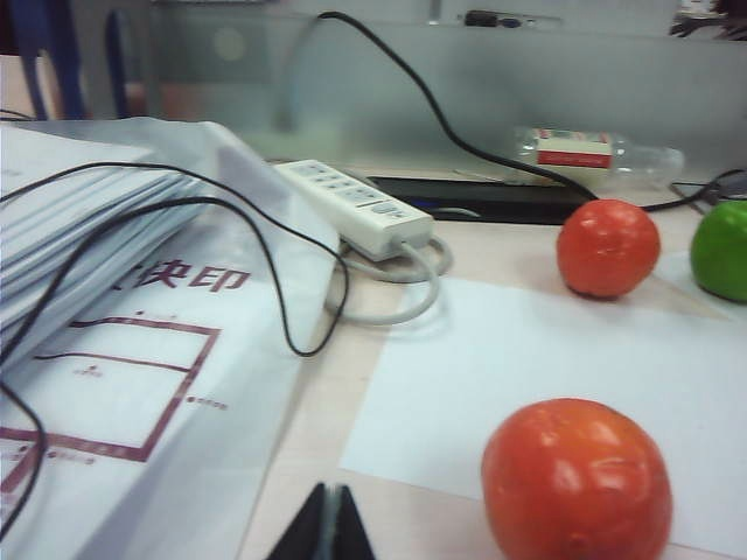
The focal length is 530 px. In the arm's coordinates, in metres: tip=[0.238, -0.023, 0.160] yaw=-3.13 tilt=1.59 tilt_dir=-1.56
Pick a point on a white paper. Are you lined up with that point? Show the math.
White paper: pixel (494, 350)
Going straight down, the gripper lands: below the image
Gap right in the image ≈ 0.086 m
Gap up in the image ≈ 0.233 m
Image right, in the arm's axes = (cos(yaw), sin(yaw)) = (cos(-3.13), sin(-3.13)) = (-1.000, -0.012)
Image up, in the arm's axes = (-sin(yaw), cos(yaw)) = (0.012, -1.000)
Move = gap right × image right + gap up × image up = 0.086 × (-1.000, -0.012) + 0.233 × (0.012, -1.000) = (-0.083, -0.234) m
New position = tip + move = (0.238, -0.023) + (-0.083, -0.234) = (0.155, -0.257) m
Distance to move = √((-0.083)² + (-0.234)²) = 0.248 m
Lined up (within 0.02 m)? 0.248 ≥ 0.02, so no
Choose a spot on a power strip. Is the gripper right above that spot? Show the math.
Power strip: pixel (371, 221)
Going straight down, the gripper lands: below the image
Gap right in the image ≈ -0.001 m
Gap up in the image ≈ 0.338 m
Image right, in the arm's axes = (cos(yaw), sin(yaw)) = (cos(-3.13), sin(-3.13)) = (-1.000, -0.012)
Image up, in the arm's axes = (-sin(yaw), cos(yaw)) = (0.012, -1.000)
Move = gap right × image right + gap up × image up = -0.001 × (-1.000, -0.012) + 0.338 × (0.012, -1.000) = (0.005, -0.338) m
New position = tip + move = (0.238, -0.023) + (0.005, -0.338) = (0.243, -0.361) m
Distance to move = √(0.005² + (-0.338)²) = 0.338 m
Lined up (within 0.02 m)? 0.338 ≥ 0.02, so no
